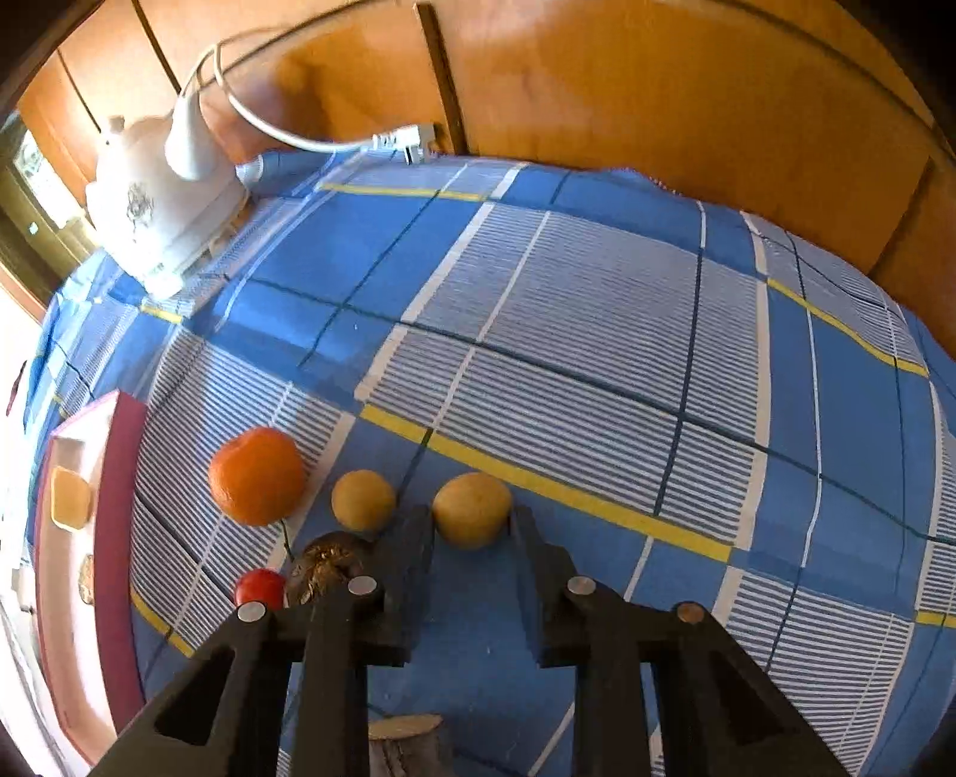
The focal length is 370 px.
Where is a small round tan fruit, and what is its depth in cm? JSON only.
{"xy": [472, 505], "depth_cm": 11.5}
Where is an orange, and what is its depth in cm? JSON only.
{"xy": [257, 473], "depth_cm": 11.8}
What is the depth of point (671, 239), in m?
0.172
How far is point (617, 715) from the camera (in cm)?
4.2
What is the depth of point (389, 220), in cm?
21.3
